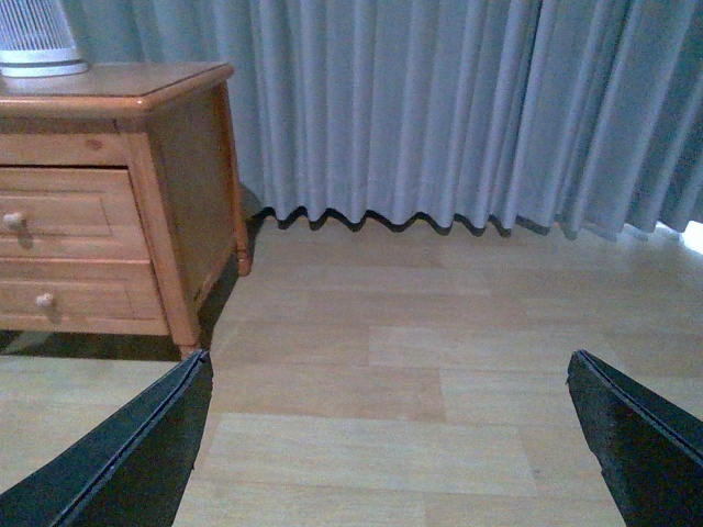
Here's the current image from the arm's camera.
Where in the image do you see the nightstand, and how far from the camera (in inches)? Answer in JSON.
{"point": [181, 197], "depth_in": 27.3}
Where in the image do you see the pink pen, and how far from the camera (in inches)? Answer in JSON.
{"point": null, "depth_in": null}
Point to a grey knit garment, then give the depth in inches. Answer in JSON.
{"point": null, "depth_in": null}
